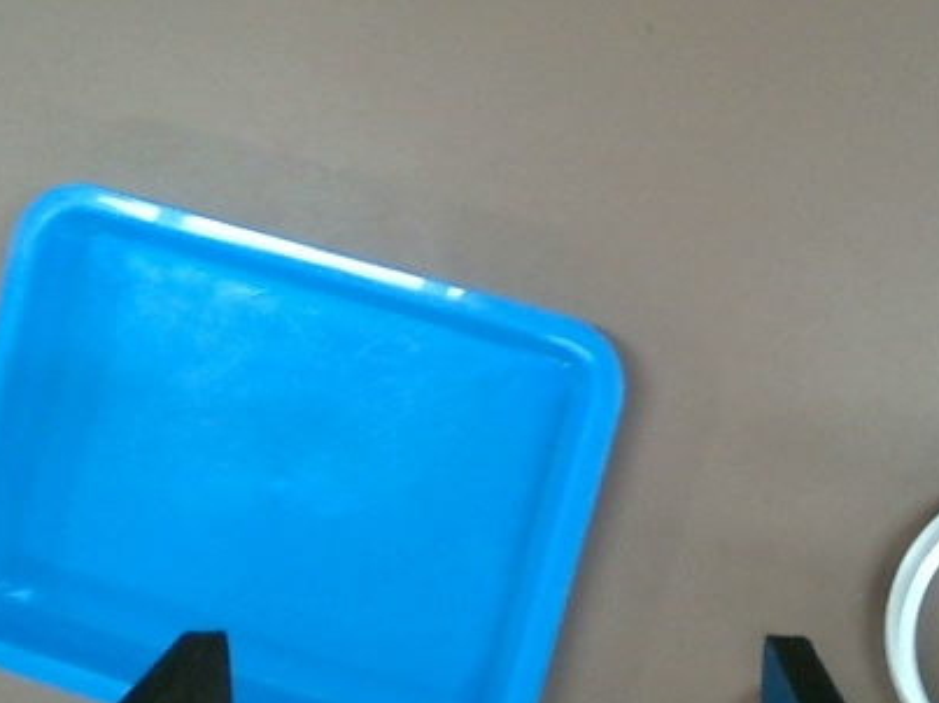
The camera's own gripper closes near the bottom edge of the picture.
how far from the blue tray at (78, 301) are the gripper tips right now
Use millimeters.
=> 433 millimeters
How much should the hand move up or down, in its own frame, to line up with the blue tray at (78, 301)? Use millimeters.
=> up: 56 millimeters
